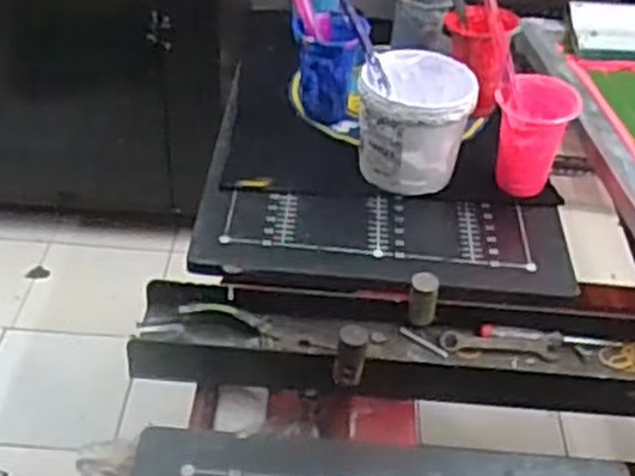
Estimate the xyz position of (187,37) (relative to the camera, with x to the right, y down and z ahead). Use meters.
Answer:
(-0.255, -0.392, 1.653)

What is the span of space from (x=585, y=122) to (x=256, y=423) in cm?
49.8

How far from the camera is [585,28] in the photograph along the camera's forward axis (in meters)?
1.18

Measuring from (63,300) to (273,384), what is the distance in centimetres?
113.2

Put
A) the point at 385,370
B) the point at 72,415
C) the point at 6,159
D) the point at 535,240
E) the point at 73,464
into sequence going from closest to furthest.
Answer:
the point at 385,370, the point at 535,240, the point at 73,464, the point at 72,415, the point at 6,159

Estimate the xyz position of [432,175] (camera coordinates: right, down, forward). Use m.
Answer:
(0.126, -0.069, 0.921)

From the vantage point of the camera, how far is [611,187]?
87.7 cm

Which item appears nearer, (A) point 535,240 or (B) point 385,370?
(B) point 385,370

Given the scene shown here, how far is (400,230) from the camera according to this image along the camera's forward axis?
88.8 cm

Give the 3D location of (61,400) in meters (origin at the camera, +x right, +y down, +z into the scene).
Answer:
(-0.510, 0.323, 1.689)

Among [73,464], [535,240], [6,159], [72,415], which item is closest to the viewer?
[535,240]

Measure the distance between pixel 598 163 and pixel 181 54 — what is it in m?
1.00

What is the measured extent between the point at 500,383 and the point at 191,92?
1126 mm

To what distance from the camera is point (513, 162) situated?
0.91m

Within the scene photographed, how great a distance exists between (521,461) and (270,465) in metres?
0.20

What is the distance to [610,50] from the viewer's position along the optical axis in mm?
1166

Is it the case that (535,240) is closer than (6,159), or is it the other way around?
(535,240)

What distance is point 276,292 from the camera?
2.598 ft

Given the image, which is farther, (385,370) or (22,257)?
(22,257)

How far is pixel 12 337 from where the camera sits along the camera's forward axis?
177.3 centimetres

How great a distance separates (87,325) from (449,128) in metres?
1.17

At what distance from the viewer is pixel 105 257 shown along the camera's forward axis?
1.93m

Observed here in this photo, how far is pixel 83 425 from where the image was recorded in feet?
5.47
